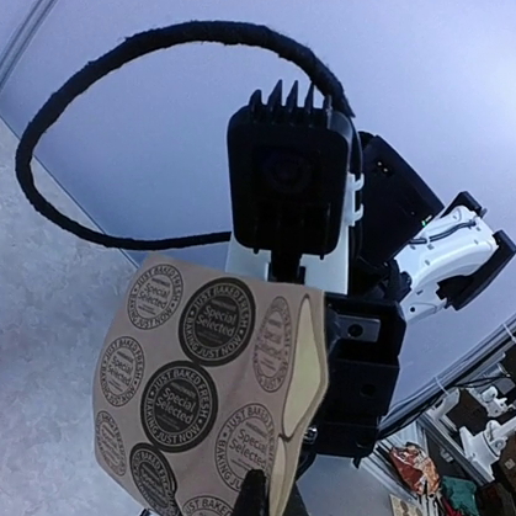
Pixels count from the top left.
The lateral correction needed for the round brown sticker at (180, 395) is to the left.
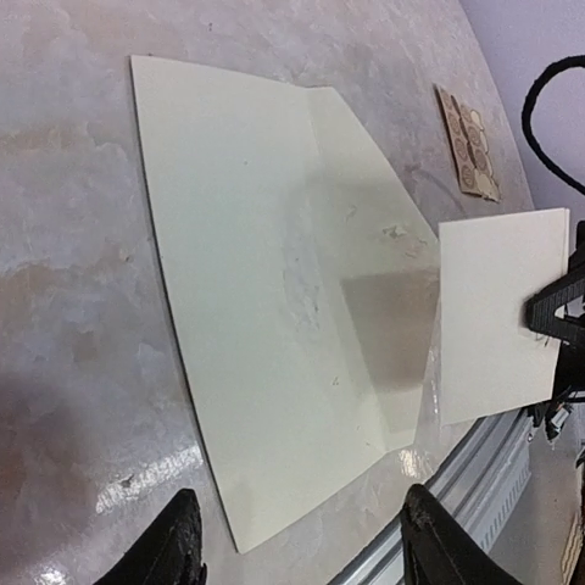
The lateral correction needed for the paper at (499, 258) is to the right.
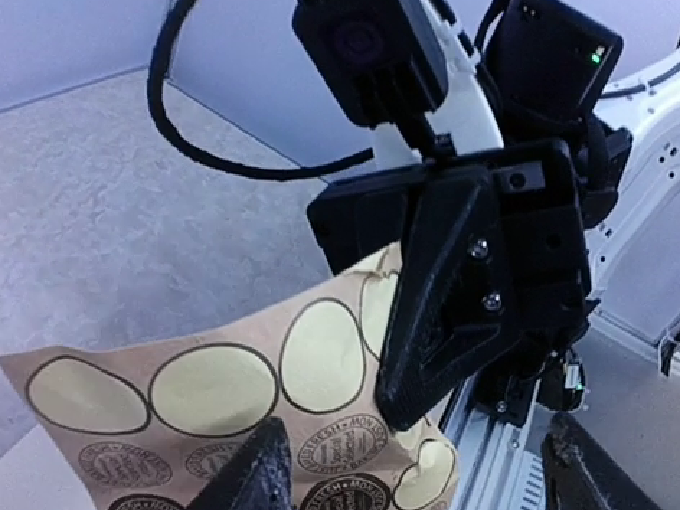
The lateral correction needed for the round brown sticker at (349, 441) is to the left.
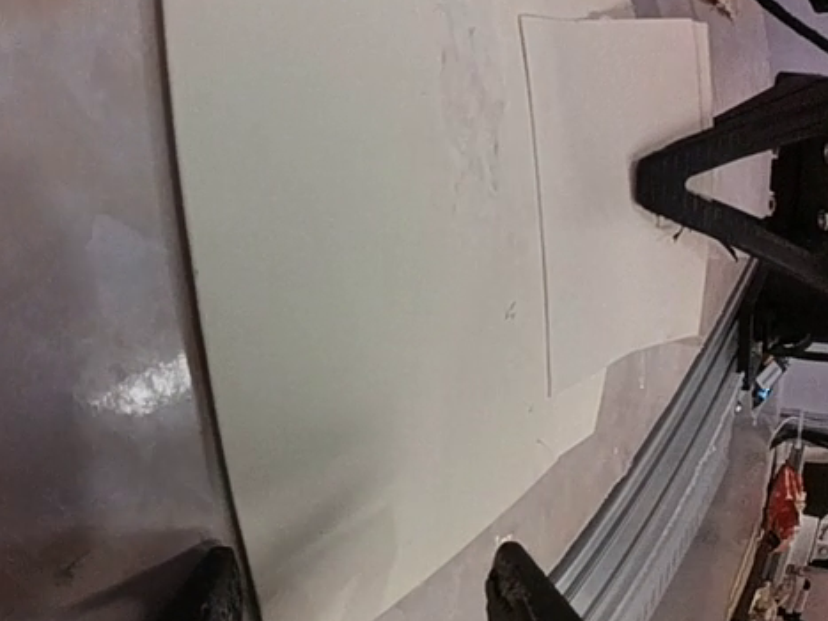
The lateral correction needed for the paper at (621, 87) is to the right.
